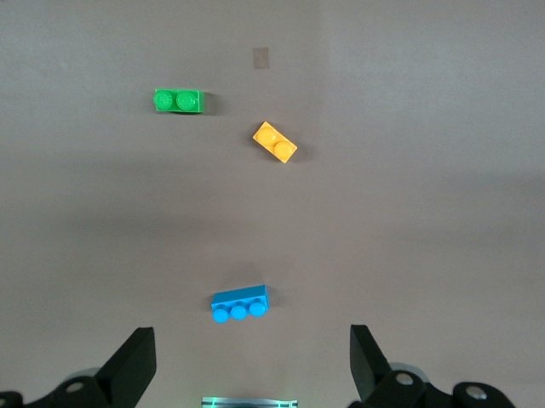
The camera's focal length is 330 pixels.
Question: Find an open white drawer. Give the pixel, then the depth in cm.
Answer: no open white drawer in this image

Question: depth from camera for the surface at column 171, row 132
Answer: 52.2 centimeters

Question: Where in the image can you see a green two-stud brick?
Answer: column 179, row 100

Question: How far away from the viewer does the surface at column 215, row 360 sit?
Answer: 63.8 centimeters

